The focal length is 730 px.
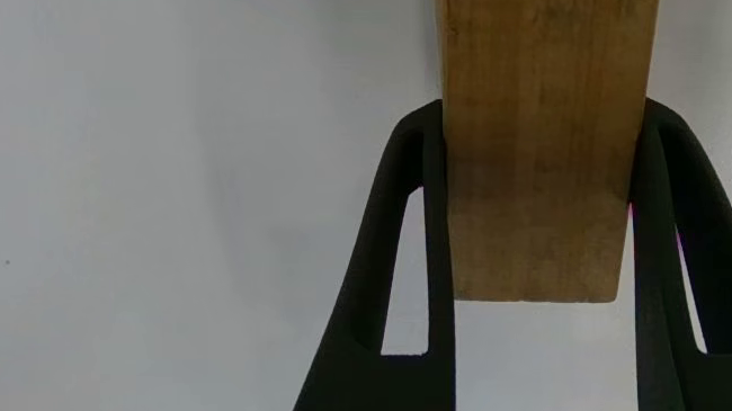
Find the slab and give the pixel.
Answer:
(545,39)

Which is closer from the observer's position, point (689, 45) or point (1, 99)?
point (689, 45)

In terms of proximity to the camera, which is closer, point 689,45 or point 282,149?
point 689,45

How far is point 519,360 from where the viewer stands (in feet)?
0.879

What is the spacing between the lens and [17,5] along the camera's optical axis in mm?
219

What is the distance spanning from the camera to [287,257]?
0.845ft

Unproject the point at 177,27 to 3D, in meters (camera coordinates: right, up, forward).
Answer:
(-0.054, 0.052, 0.216)

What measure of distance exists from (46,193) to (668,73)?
0.666ft

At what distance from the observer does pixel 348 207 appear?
9.51 inches

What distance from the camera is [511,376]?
10.74 inches

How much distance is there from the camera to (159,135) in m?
0.237

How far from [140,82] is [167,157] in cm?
2.6

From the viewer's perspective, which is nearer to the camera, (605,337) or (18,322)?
(605,337)

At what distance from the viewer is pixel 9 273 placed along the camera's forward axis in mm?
279

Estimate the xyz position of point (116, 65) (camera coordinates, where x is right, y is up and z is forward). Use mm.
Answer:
(-73, 42, 226)

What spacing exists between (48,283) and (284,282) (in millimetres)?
86

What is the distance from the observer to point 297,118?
226mm

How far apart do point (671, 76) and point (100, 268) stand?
20.3 cm
